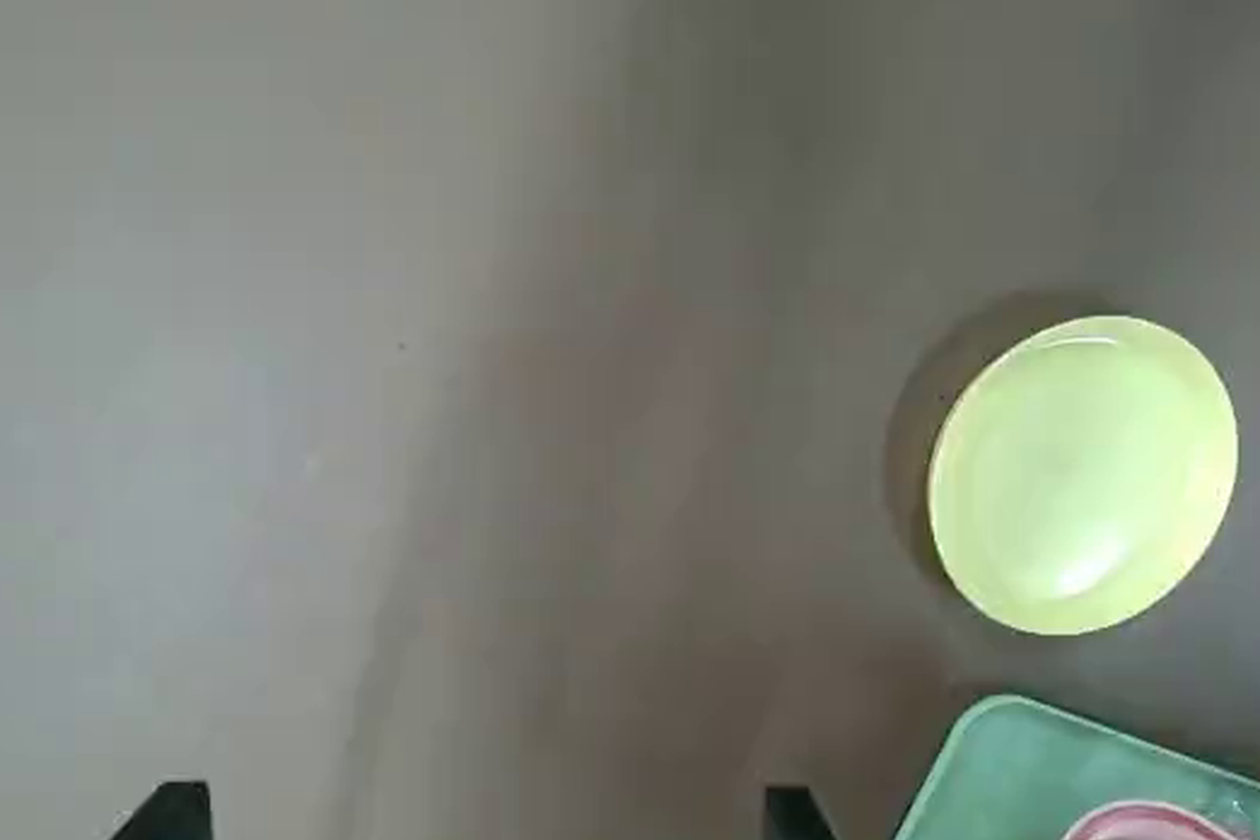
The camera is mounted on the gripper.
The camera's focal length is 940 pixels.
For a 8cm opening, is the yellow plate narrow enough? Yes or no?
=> no
